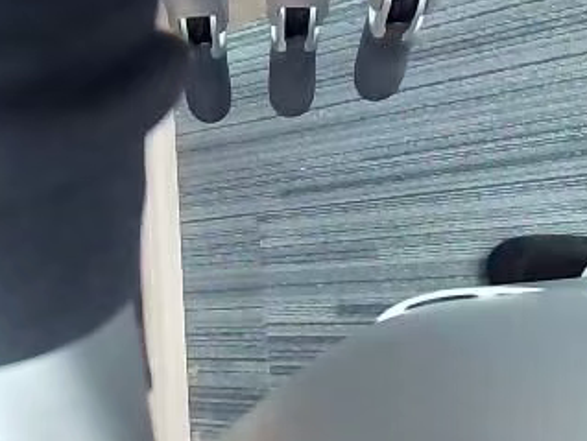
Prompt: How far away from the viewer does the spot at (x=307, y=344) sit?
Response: 0.679 metres

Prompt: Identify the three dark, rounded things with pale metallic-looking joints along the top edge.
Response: They are the fingers of a robot hand.

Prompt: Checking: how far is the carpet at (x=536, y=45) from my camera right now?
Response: 0.607 metres

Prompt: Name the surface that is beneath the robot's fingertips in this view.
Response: The striped carpet

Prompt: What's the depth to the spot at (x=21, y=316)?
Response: 0.062 metres

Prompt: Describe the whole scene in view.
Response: The camera looks down past several dark-tipped robot fingers at the top edge toward a grey-blue striped surface. Large, blurry dark and pale grey shapes fill the left side and the bottom, close to the camera. A narrow light tan strip runs down the left, and a rounded black object shows at the right edge.

